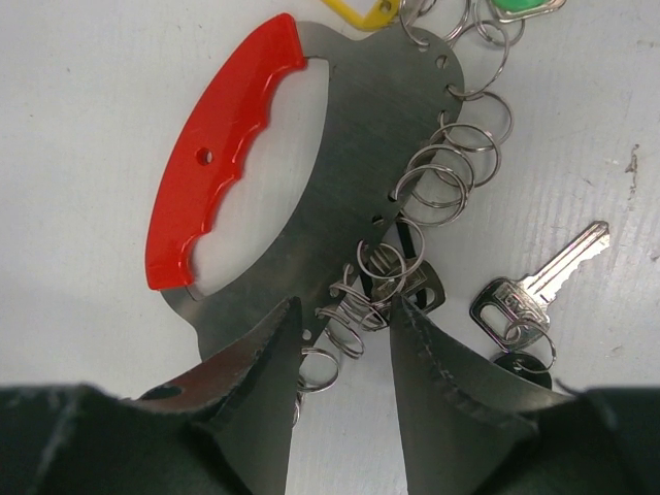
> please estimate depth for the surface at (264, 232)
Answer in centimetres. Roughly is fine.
17 cm
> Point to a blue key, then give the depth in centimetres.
I don't see the blue key anywhere in the frame.
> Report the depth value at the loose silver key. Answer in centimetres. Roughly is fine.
15 cm
